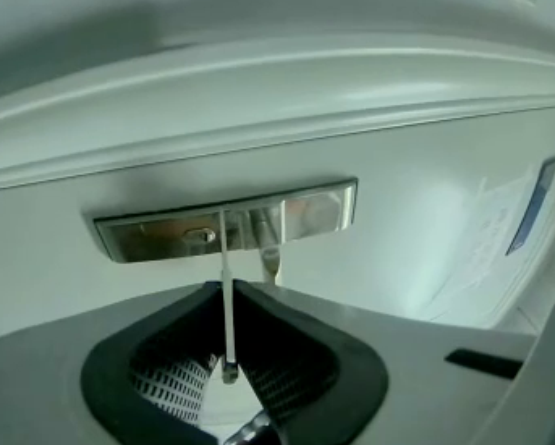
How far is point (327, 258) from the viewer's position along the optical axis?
38.7 centimetres

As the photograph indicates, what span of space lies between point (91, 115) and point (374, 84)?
0.913 ft

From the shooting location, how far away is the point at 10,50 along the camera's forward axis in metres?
0.099

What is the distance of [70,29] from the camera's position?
0.379 feet

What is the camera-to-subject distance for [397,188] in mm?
348

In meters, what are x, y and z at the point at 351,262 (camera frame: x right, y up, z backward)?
(0.121, -0.067, -0.415)

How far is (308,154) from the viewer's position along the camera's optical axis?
271 millimetres

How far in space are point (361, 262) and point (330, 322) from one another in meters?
0.367

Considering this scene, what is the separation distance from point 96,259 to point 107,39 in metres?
0.273

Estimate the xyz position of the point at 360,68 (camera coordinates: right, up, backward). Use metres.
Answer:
(0.086, 0.140, -0.205)

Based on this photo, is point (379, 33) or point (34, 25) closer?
point (34, 25)

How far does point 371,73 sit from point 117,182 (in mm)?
288

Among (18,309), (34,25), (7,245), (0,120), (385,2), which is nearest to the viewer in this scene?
(34,25)

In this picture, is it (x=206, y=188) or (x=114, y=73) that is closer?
(x=114, y=73)

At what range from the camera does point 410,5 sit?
0.194m

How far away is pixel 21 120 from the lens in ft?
0.443

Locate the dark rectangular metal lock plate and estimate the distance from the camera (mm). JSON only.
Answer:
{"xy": [232, 225], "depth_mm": 284}

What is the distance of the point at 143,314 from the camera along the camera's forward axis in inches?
2.89
